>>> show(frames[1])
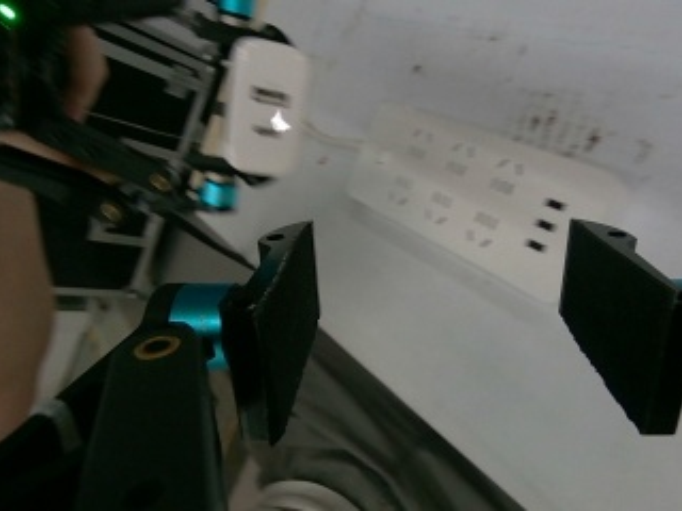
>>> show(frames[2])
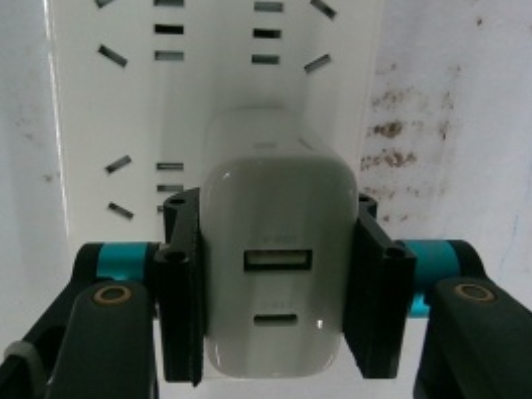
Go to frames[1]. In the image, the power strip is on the right.
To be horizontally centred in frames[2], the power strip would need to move right.
